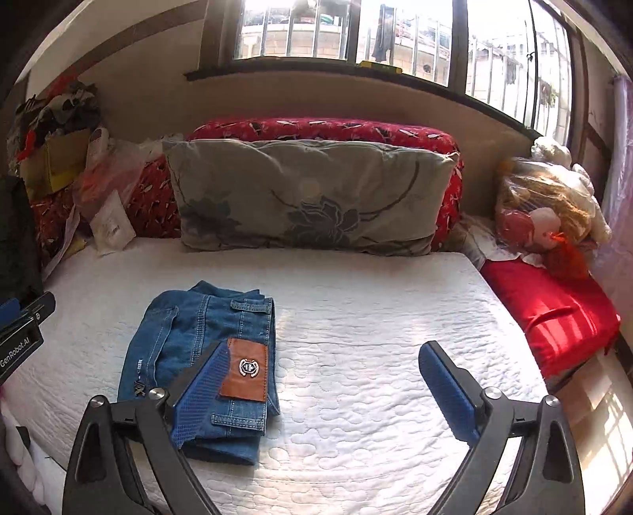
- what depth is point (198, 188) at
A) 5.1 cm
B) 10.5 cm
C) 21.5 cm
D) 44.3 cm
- D
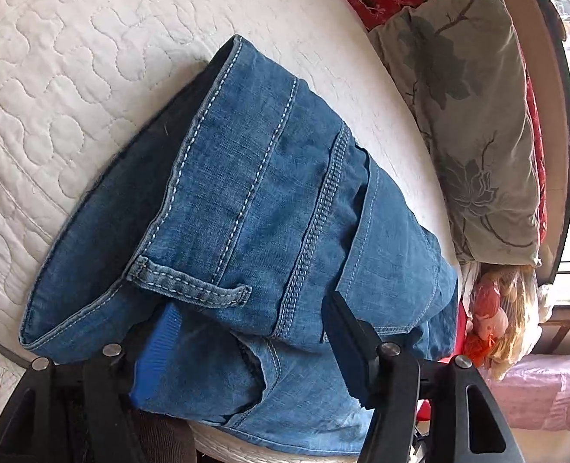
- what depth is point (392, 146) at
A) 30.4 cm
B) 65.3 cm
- A
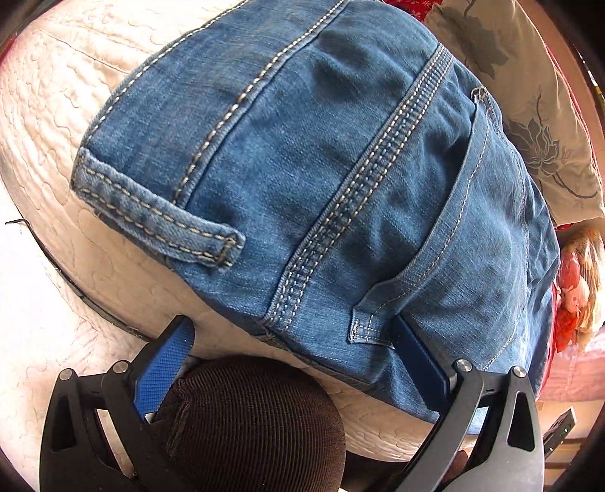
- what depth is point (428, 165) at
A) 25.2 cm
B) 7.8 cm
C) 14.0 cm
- B
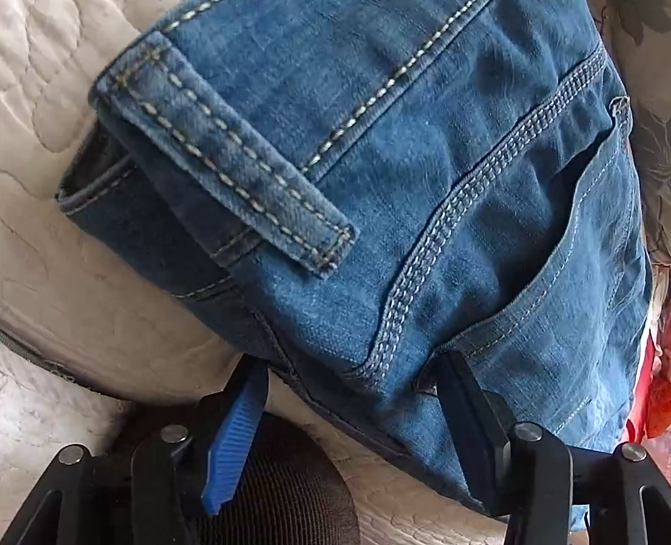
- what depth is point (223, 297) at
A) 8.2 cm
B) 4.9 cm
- A
